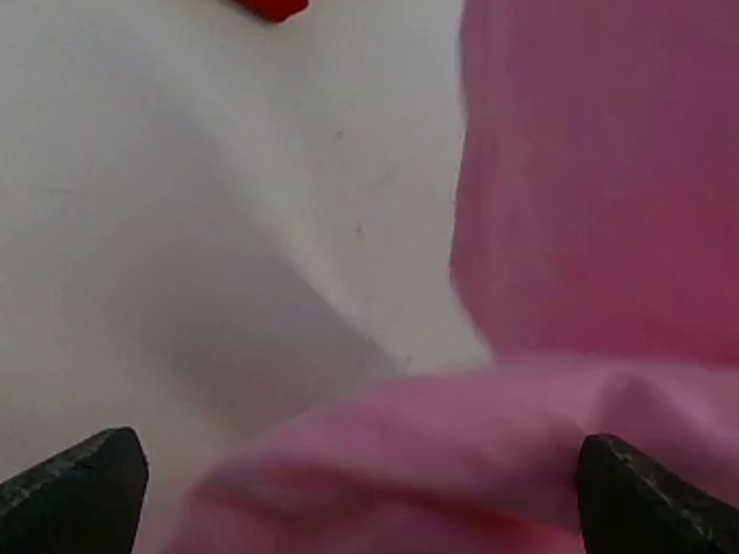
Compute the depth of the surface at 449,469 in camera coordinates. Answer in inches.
~5.7 inches
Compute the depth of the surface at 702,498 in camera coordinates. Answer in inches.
~4.2 inches
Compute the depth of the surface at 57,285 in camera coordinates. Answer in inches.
~11.6 inches
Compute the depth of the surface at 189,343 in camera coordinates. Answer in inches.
~12.4 inches
